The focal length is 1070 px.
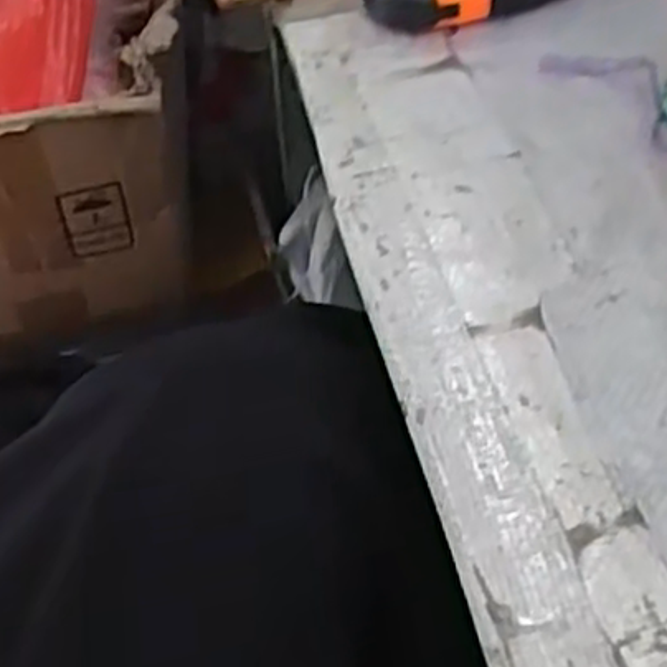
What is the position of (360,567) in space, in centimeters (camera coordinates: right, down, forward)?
(0.9, 7.7, 35.8)

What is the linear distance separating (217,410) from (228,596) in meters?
0.060

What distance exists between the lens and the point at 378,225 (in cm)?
37.8

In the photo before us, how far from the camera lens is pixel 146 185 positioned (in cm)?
64.2

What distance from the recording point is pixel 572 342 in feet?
1.129

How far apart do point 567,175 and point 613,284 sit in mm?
54

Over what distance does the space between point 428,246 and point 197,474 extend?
11.1cm

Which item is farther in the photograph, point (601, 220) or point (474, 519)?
point (601, 220)

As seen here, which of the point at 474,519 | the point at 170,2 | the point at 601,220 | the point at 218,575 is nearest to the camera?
the point at 474,519

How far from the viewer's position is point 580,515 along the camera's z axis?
0.297m

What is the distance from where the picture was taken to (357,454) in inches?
13.55

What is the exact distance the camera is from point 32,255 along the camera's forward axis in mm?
675

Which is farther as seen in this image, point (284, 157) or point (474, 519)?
point (284, 157)

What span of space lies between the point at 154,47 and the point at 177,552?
361 millimetres

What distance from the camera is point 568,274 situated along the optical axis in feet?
1.195

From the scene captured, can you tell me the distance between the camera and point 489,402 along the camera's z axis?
325 millimetres

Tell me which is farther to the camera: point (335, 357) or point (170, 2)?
point (170, 2)

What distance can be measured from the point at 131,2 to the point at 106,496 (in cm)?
61.8

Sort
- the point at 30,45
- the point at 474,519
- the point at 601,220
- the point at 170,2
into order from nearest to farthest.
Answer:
the point at 474,519 → the point at 601,220 → the point at 170,2 → the point at 30,45

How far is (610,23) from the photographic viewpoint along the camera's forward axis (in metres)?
0.453

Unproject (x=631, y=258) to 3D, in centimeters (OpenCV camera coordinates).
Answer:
(10.1, -2.6, 37.0)

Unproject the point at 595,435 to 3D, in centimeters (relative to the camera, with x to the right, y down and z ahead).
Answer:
(7.6, 2.9, 31.8)

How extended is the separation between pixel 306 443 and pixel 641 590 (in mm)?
107
